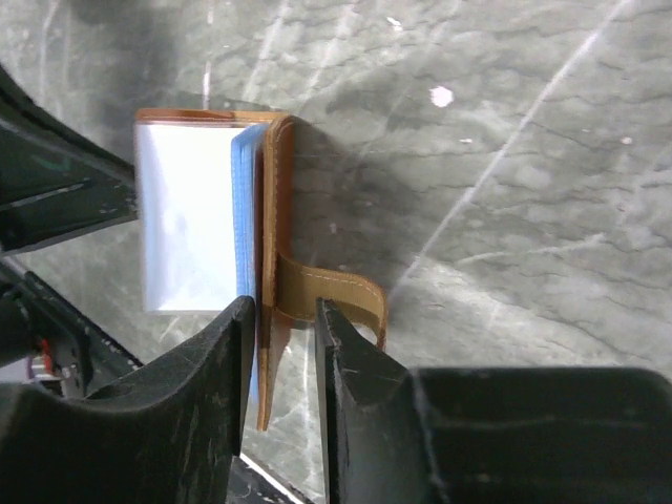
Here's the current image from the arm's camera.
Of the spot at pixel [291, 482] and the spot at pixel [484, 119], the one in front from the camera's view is the spot at pixel [484, 119].
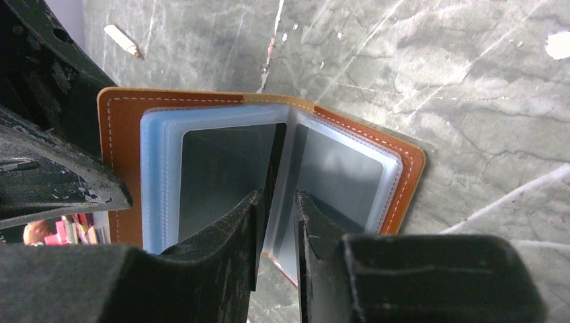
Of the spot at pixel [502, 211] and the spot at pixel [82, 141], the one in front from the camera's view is the spot at pixel [502, 211].
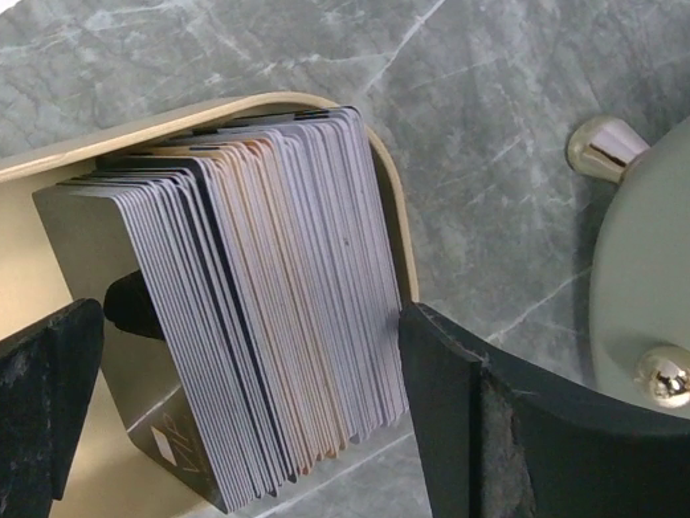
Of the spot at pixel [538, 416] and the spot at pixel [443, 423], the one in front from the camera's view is the spot at pixel [538, 416].
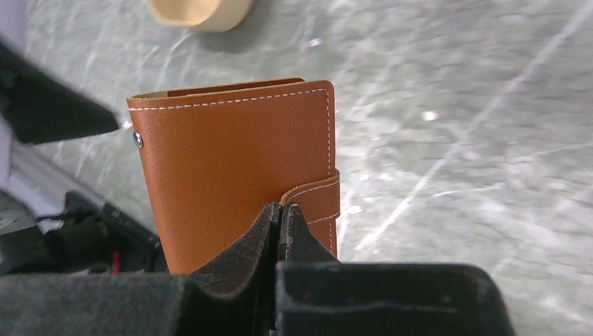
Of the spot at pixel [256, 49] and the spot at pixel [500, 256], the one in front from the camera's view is the spot at pixel [500, 256].
